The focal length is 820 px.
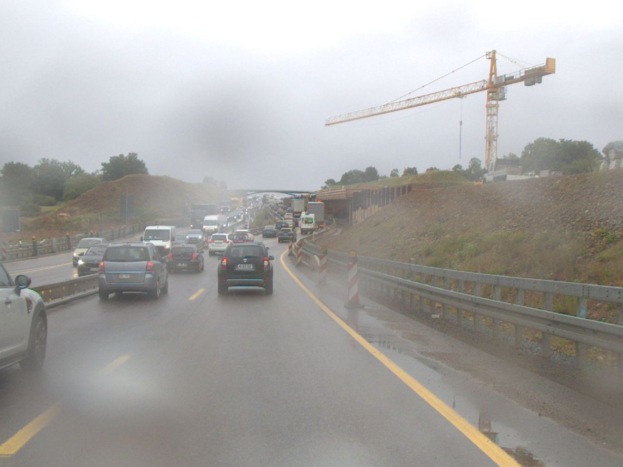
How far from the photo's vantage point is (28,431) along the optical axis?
22.2ft

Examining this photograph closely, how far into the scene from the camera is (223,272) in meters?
25.7

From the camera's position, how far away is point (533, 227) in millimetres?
34327

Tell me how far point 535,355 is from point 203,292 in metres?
14.5

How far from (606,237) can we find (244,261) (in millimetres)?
11706

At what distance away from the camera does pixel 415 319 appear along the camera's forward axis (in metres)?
18.8

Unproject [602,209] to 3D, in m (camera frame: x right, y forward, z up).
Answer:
(10.56, 30.27, 0.84)

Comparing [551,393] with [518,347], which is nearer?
[551,393]

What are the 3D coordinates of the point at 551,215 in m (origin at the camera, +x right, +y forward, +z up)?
(9.85, 34.11, 0.68)

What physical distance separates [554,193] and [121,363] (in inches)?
1198

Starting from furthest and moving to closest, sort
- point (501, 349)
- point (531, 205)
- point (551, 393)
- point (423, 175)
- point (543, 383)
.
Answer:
1. point (531, 205)
2. point (423, 175)
3. point (501, 349)
4. point (543, 383)
5. point (551, 393)

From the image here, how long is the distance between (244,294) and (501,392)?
686 inches

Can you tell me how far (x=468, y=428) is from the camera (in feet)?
23.5

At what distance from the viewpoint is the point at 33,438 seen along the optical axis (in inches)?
258

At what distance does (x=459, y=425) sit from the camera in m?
7.37

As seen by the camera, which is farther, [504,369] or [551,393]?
[504,369]

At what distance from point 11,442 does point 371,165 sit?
54.5 ft

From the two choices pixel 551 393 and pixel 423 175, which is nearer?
pixel 551 393

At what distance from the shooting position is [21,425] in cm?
681

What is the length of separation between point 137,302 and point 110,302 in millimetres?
767

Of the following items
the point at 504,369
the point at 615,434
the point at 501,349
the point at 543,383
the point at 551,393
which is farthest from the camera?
the point at 501,349

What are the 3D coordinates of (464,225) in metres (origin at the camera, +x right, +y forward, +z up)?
(8.14, 44.02, 0.37)

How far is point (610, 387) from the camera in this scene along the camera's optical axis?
991 centimetres
